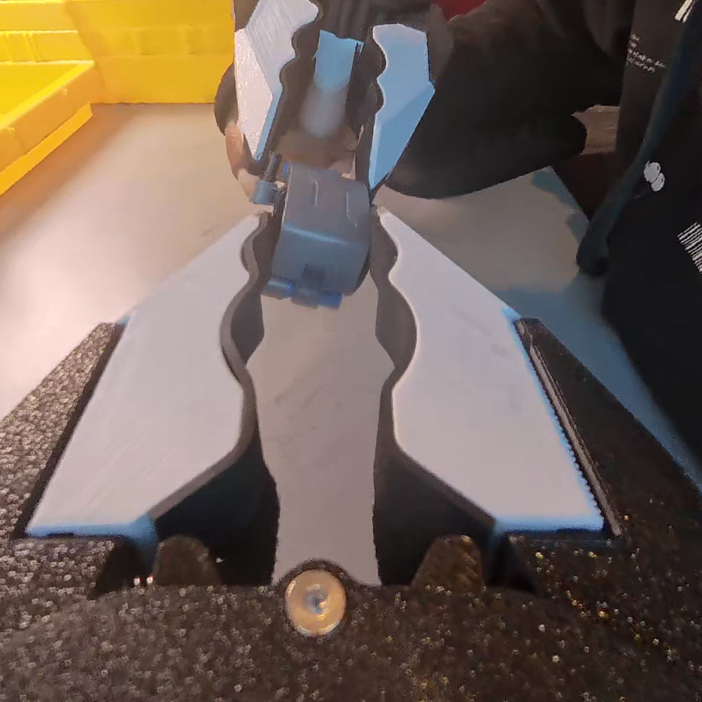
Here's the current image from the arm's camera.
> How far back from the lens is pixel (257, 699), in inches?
about 2.0 inches
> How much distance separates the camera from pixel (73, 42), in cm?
about 42.7 centimeters
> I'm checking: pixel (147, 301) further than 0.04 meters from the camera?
yep
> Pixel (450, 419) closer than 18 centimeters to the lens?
yep
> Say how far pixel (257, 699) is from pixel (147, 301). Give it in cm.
about 6.8 centimeters
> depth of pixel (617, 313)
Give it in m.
about 0.267 meters
